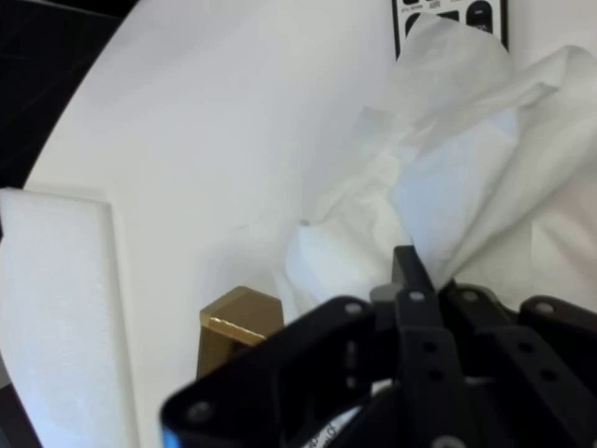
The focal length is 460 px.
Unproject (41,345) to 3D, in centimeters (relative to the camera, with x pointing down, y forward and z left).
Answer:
(10.9, 42.7, 22.9)

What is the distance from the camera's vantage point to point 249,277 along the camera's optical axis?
1.011 ft

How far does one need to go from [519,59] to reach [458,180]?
105 millimetres

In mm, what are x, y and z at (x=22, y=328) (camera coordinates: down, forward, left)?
(96, 435, 250)

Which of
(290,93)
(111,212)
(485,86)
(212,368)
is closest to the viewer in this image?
(485,86)

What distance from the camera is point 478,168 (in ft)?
0.452

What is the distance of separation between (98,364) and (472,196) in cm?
36.4

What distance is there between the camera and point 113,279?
0.364m

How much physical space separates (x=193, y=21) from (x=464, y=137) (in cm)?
20.4

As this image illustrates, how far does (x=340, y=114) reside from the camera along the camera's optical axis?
25.2cm

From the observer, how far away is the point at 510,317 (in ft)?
0.387

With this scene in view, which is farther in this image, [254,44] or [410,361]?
[254,44]

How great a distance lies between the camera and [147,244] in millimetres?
342

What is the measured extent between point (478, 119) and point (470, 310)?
0.064m

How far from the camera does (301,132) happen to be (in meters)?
0.266

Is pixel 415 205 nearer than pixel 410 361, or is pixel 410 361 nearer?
pixel 410 361

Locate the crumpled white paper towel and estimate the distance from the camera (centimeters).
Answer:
(464, 181), 13.9 centimeters

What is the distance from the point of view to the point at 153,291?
1.152 feet
